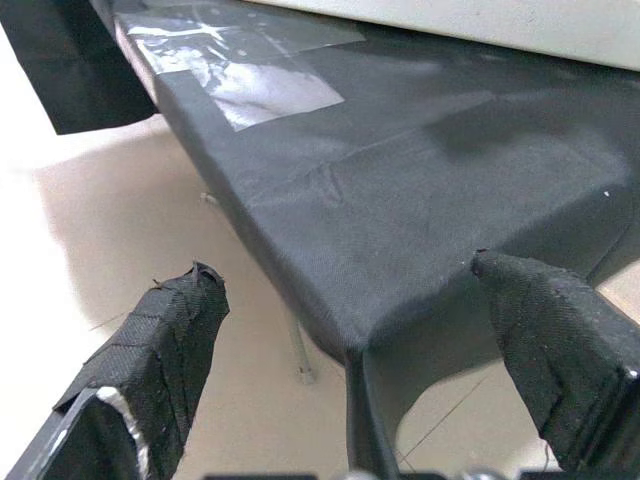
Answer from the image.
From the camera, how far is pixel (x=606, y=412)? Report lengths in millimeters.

61mm

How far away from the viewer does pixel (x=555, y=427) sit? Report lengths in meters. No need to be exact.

0.07m

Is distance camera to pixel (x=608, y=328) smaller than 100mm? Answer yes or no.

Yes

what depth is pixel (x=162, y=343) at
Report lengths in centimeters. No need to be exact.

7cm

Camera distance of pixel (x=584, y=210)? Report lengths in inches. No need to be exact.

7in

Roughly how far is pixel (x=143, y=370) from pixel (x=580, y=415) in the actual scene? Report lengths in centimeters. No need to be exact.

7cm

